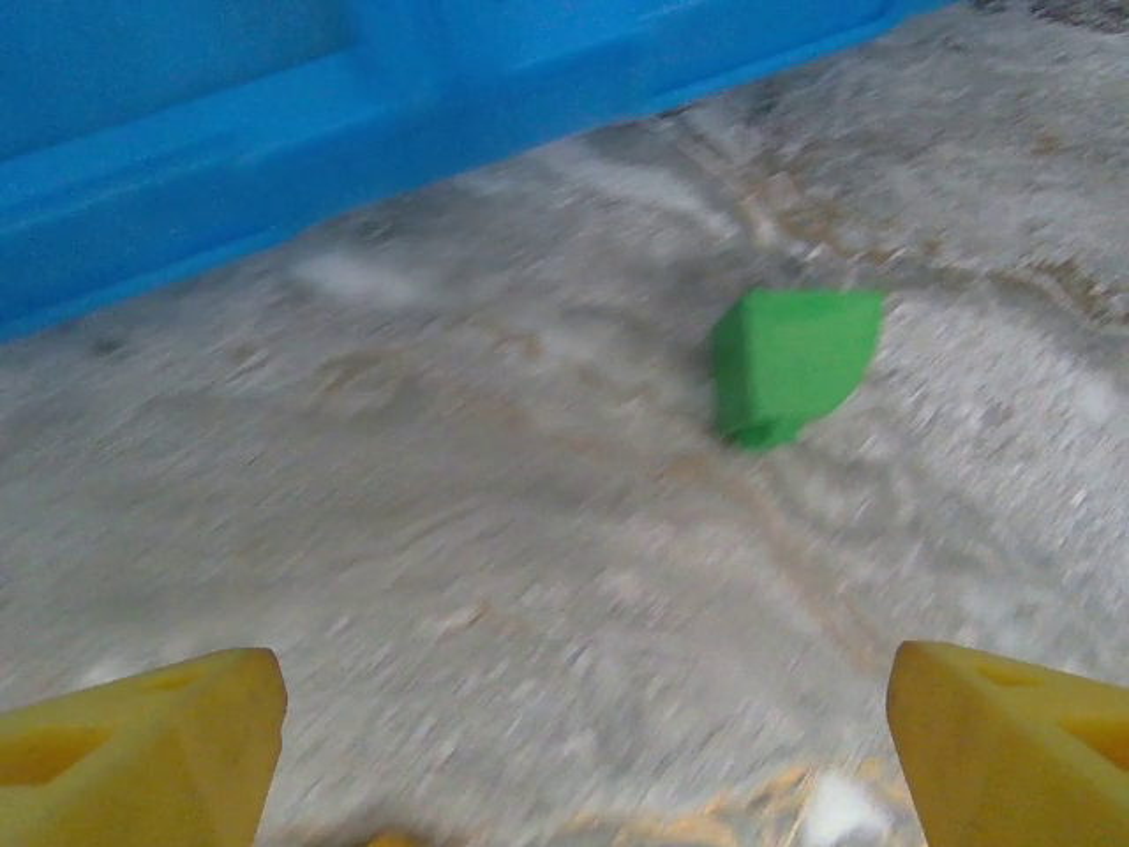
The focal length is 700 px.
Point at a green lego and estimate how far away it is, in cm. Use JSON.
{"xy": [794, 362], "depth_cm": 15.1}
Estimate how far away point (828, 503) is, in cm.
17.8
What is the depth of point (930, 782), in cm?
8.3
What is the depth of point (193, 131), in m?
0.12
